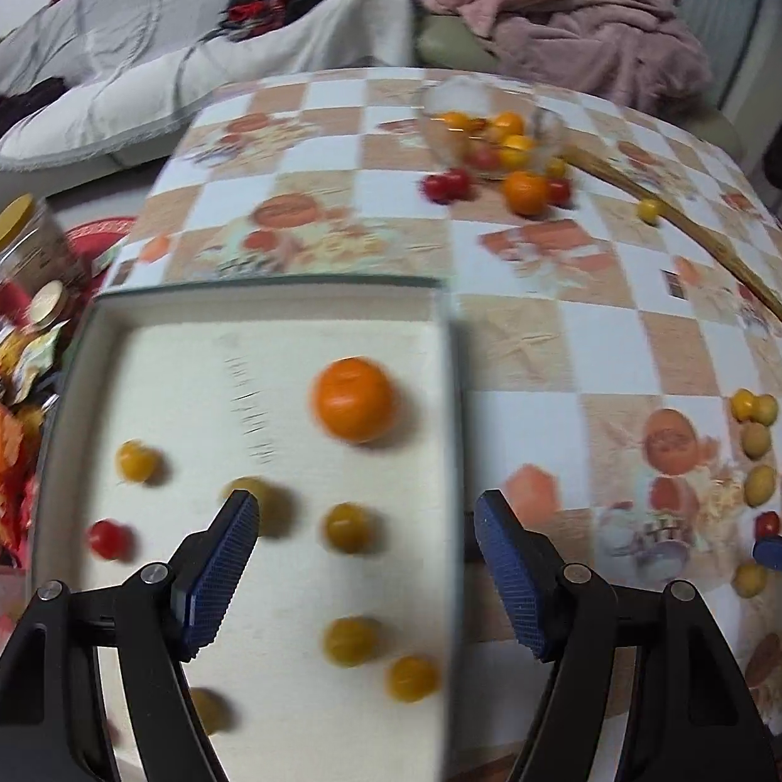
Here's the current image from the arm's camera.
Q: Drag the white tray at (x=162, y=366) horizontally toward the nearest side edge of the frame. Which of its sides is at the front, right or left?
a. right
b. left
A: b
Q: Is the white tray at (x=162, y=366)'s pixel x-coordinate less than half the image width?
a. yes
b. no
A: a
